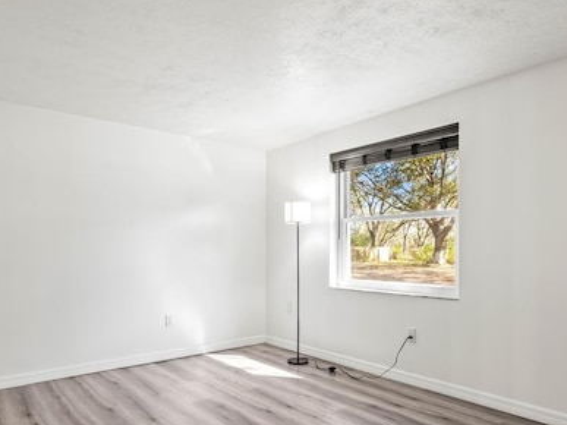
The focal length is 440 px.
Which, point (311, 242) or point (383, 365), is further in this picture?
point (311, 242)

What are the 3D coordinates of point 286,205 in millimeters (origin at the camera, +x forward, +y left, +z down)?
(4256, -34, -52)

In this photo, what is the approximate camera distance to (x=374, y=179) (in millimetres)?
4007

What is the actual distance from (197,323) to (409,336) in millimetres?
2180

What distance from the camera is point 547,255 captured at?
267 cm

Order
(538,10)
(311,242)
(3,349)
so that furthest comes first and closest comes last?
(311,242), (3,349), (538,10)

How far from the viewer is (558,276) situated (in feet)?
8.56

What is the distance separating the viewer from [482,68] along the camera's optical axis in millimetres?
2852

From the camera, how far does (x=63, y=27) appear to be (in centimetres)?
246

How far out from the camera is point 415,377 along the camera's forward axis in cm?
333

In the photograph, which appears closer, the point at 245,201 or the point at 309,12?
the point at 309,12

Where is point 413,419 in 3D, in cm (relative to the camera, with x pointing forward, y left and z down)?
(267, -84, 134)

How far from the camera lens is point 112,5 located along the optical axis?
2246mm

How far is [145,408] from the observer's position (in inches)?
115

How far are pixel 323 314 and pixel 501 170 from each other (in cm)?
213

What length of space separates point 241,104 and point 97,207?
1.59 metres

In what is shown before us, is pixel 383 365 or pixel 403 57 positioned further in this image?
pixel 383 365

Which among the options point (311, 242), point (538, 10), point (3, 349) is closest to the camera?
point (538, 10)

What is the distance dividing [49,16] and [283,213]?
2941 mm

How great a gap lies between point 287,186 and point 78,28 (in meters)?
2.71

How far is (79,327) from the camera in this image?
3.77m

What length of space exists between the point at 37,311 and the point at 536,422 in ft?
12.4

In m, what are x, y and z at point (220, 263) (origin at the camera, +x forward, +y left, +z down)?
(4.68, 0.67, 0.56)
